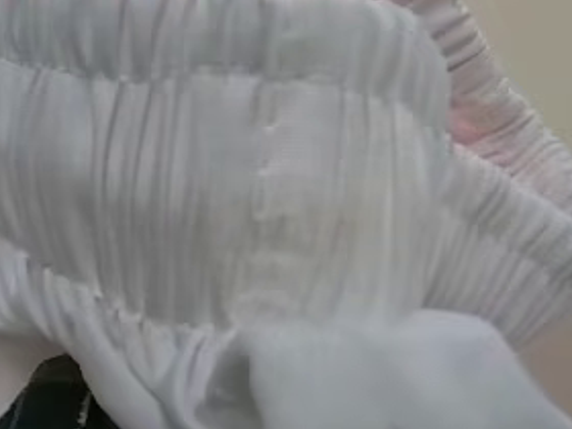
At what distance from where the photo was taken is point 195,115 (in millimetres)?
64

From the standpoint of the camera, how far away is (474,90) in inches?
4.27

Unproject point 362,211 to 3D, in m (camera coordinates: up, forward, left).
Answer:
(0.000, 0.065, -0.006)

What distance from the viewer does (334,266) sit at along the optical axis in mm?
65

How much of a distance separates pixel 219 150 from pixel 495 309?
34 mm

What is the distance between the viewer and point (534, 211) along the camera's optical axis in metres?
0.080

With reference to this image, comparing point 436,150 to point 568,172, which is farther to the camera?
point 568,172

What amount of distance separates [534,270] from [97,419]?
0.045 meters

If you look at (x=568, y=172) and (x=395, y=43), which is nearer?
(x=395, y=43)

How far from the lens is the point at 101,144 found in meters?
0.067

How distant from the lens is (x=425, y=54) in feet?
0.225

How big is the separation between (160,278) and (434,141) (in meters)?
0.026

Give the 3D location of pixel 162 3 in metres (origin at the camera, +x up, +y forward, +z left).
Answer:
(0.016, 0.062, 0.009)

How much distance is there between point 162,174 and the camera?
2.54 inches

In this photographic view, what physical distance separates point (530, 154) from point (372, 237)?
0.050 metres

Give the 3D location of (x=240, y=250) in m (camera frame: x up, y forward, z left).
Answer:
(-0.003, 0.064, 0.004)

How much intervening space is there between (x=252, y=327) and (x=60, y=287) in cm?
2.1

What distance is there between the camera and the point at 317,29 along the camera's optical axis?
0.063 metres

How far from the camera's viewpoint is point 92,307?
0.235 feet

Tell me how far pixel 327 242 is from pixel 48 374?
31 mm
